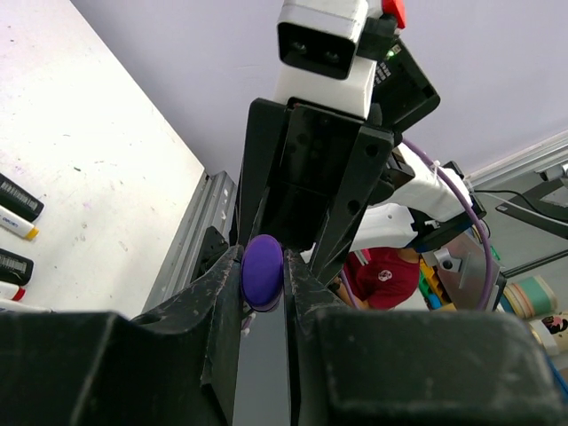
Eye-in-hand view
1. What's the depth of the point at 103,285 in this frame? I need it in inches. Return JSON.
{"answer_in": 14.2}
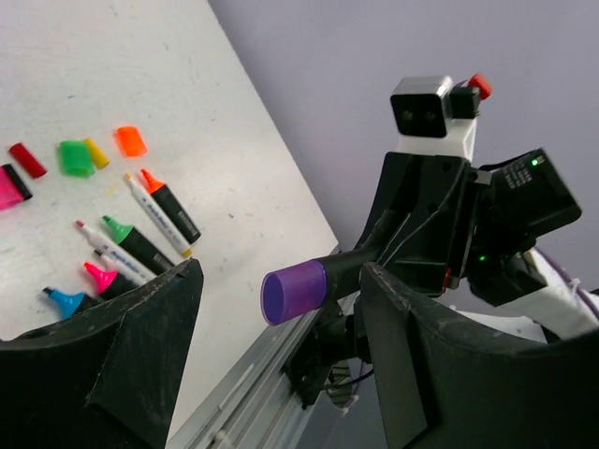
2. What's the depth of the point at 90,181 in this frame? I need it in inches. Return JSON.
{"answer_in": 14.2}
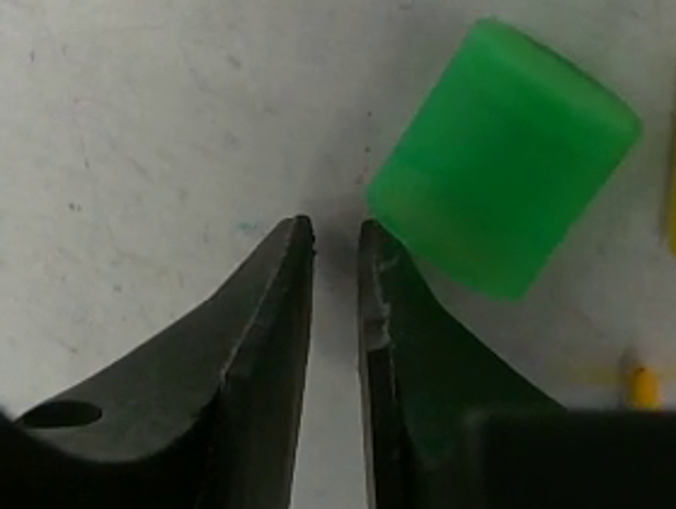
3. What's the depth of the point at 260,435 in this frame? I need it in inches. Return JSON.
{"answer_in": 3.9}
